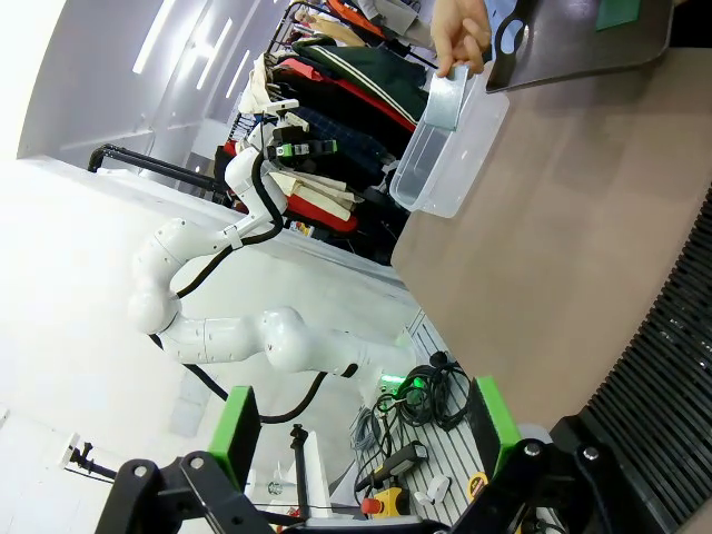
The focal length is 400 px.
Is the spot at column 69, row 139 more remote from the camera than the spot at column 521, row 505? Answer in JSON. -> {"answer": true}
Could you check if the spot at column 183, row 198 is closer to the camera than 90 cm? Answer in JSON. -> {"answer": false}
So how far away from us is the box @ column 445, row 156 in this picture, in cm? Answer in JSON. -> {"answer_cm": 74}
